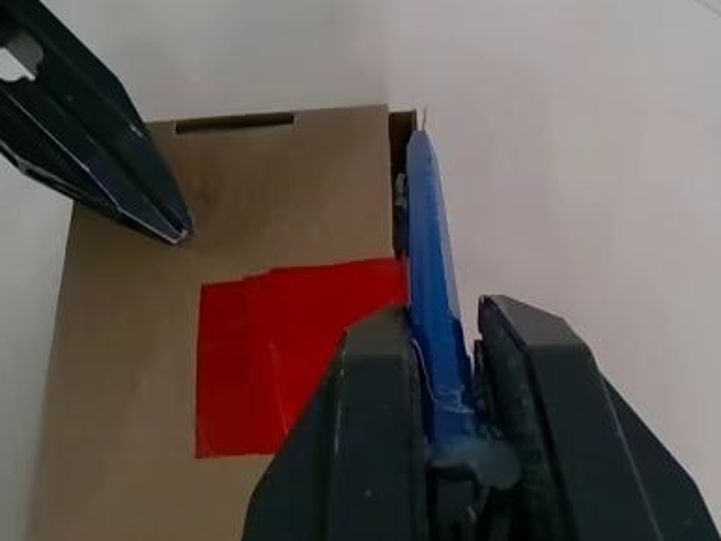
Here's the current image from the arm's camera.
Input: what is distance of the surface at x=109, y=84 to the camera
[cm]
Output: 18.0 centimeters
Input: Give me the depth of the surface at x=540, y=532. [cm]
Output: 6.1 centimeters
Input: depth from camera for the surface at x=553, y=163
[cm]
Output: 26.6 centimeters
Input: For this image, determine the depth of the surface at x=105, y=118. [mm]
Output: 177 millimeters
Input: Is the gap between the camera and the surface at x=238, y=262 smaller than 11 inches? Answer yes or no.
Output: yes
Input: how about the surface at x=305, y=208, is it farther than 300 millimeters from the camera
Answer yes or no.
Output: no
